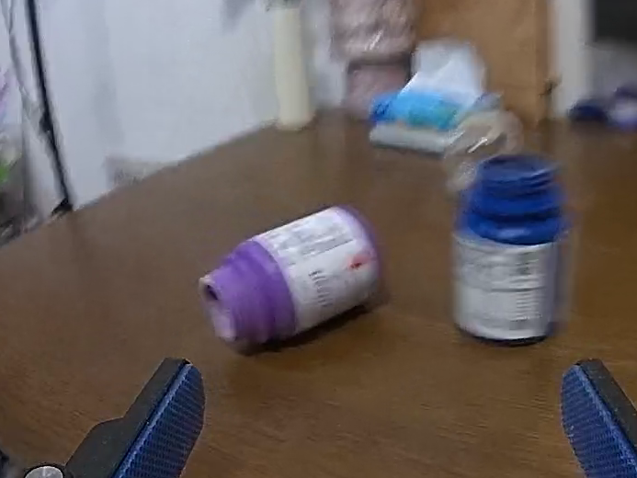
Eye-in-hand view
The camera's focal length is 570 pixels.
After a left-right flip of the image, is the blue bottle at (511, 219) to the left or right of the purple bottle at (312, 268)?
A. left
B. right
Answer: A. left
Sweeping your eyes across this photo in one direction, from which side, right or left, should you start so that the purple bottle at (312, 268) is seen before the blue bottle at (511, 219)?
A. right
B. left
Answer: B. left
